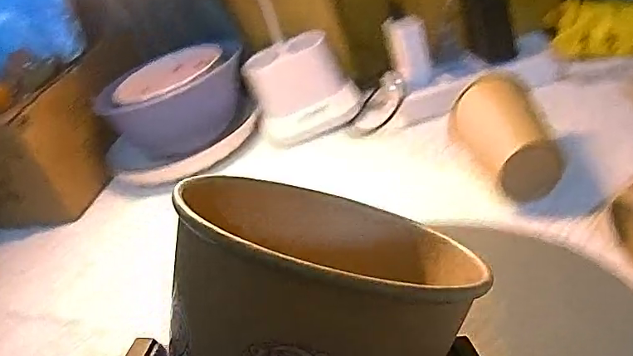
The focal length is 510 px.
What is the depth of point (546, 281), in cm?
27.3
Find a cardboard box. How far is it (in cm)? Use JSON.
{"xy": [32, 167], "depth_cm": 47.0}
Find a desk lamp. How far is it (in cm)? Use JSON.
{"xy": [304, 95], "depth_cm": 52.8}
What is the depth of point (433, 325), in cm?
9.2
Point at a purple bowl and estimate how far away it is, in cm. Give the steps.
Location: (180, 122)
Edge pixels: (112, 126), (239, 90)
Size in pixels = √((239 − 112)² + (126 − 90)²) = 132 px
Real size ≈ 13.9 cm
Depth = focal length × real size / size in pixels = 510 × 13.9 / 132 = 53.7 cm
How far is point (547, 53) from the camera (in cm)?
45.0
